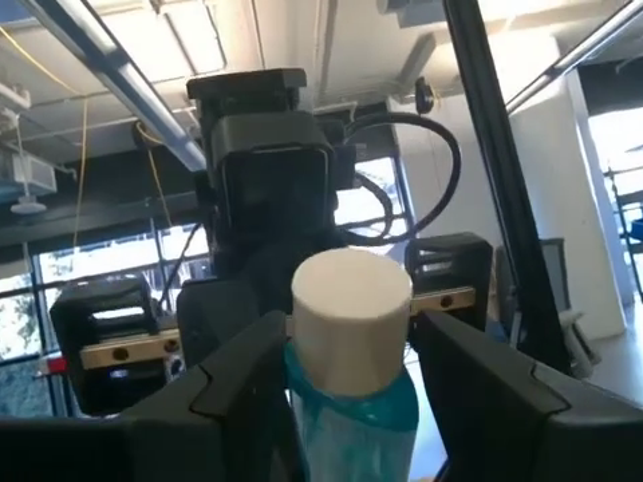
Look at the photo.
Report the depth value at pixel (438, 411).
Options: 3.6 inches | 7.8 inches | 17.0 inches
3.6 inches
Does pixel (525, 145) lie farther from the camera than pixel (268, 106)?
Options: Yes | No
Yes
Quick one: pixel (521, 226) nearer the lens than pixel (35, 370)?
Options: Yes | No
Yes
